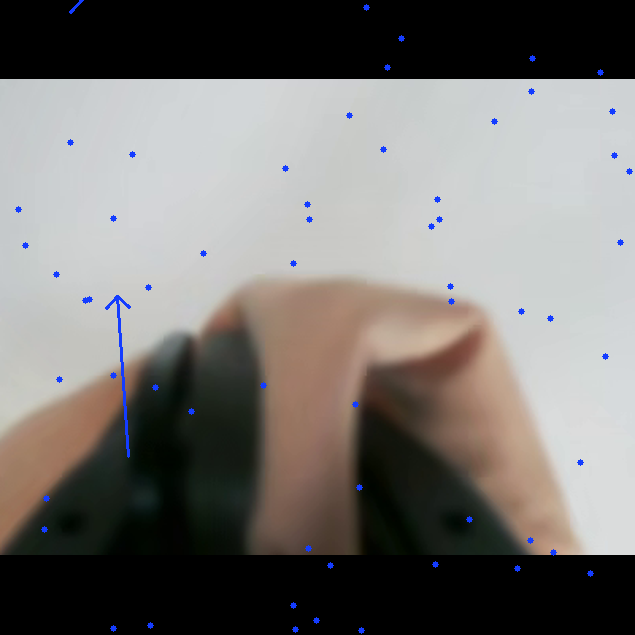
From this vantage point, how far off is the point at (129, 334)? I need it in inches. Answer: Approximately 23.2in.
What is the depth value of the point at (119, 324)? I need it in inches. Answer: It's about 23.1in away.
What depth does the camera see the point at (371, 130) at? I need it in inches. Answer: Approximately 19.1in.
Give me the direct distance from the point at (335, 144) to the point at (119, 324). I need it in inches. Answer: Somewhere around 7.7in.
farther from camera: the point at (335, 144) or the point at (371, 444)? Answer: The point at (335, 144) is deeper.
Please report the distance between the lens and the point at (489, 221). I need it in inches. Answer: Roughly 19.2in from the viewpoint.
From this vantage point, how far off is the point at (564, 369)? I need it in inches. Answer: I'd estimate 20.4in.
